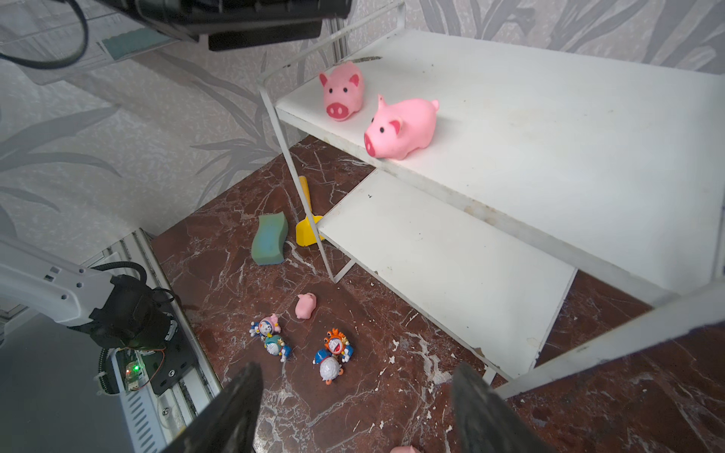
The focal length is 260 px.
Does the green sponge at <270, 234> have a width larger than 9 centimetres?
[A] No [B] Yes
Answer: A
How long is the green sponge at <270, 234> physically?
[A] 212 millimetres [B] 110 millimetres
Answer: B
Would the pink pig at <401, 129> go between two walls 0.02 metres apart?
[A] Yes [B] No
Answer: B
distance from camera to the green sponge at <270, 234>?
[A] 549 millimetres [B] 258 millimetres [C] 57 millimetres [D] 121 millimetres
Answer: A
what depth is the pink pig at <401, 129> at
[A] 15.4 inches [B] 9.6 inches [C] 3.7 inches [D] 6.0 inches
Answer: D
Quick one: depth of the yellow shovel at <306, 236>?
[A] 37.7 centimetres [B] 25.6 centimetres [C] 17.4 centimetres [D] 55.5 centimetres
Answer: D
